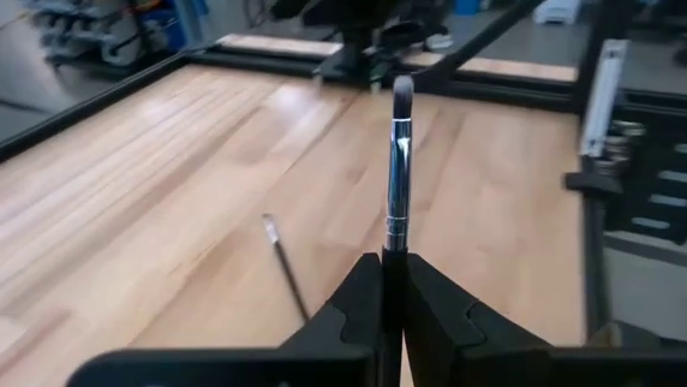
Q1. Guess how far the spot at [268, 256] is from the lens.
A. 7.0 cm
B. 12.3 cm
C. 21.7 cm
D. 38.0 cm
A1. D. 38.0 cm

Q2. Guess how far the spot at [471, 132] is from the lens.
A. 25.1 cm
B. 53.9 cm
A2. B. 53.9 cm

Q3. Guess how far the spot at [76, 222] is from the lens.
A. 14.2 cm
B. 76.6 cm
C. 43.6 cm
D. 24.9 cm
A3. C. 43.6 cm

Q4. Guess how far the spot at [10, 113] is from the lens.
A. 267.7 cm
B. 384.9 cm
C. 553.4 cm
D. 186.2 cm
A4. A. 267.7 cm

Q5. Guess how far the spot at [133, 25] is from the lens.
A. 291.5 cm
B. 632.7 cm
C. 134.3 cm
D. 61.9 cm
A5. A. 291.5 cm

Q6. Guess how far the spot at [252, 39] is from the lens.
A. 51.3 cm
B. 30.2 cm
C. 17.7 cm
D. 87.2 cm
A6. D. 87.2 cm

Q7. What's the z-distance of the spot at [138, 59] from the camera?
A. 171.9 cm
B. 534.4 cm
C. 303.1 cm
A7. C. 303.1 cm

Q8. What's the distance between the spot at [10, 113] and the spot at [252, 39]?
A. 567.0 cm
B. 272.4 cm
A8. B. 272.4 cm

